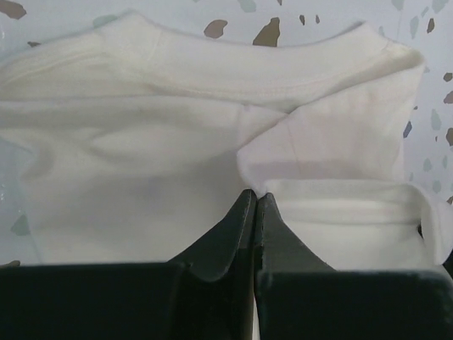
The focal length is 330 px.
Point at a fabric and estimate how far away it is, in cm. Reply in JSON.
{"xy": [133, 114], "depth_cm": 15.3}
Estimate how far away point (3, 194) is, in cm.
14.0
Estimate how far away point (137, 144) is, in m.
0.160
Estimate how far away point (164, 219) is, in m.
0.176
